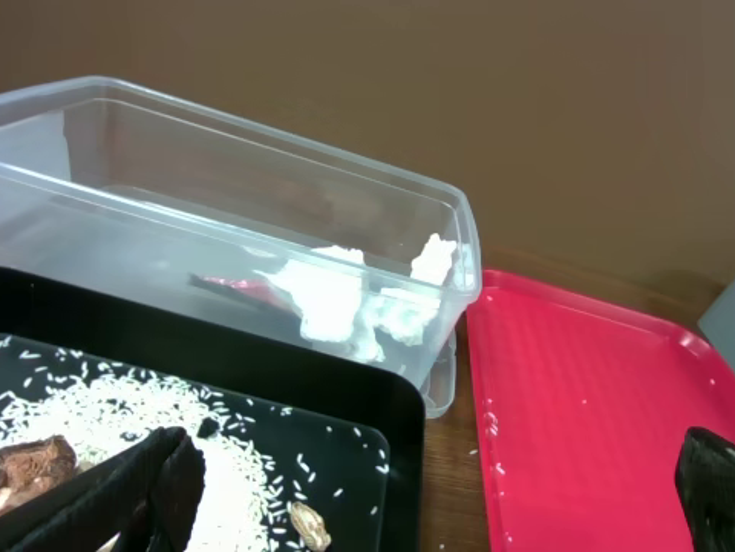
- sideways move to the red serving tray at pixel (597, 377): right by 14.2 cm
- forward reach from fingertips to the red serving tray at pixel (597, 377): 29.3 cm
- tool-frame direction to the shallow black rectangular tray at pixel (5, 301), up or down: down
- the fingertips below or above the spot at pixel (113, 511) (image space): above
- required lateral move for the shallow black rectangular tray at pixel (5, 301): left
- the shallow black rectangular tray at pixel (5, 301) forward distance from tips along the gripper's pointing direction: 17.0 cm
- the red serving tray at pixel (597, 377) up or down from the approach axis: down
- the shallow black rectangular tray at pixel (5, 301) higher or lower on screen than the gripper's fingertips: higher
